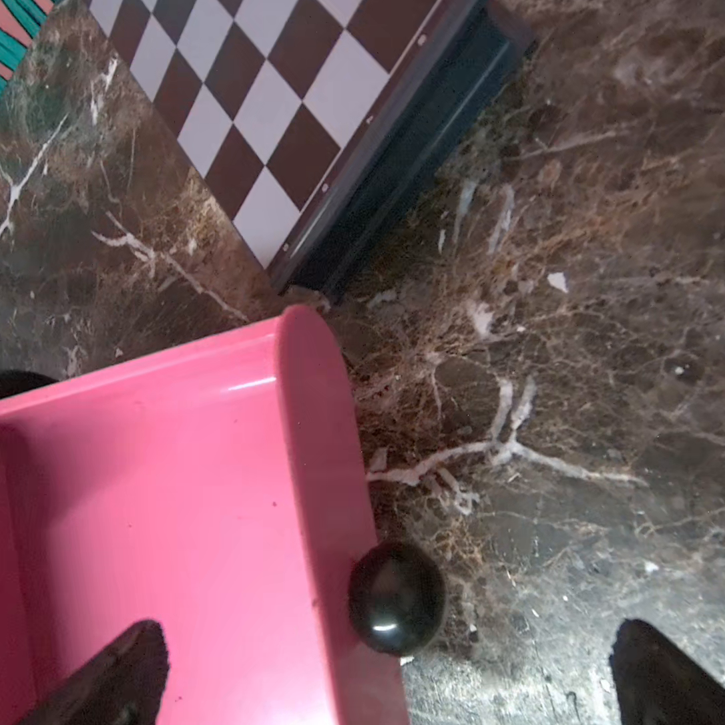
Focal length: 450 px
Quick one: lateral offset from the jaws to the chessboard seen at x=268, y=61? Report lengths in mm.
Seen from the wrist camera, the chessboard seen at x=268, y=61 is offset from the fingertips by 49 mm to the left.
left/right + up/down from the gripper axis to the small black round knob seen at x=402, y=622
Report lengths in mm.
To center the small black round knob seen at x=402, y=622 on the tool axis, the gripper moves 4 mm to the right and 27 mm down.
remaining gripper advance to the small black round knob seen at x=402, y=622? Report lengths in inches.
The approach depth from the fingertips to the small black round knob seen at x=402, y=622 is about 1.0 in.
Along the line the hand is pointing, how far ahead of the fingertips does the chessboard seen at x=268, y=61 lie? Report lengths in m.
Along the gripper's pointing direction, the chessboard seen at x=268, y=61 lies ahead of the fingertips by 0.153 m.
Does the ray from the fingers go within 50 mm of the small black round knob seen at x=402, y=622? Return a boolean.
True
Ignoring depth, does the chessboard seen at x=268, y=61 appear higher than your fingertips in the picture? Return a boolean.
True.
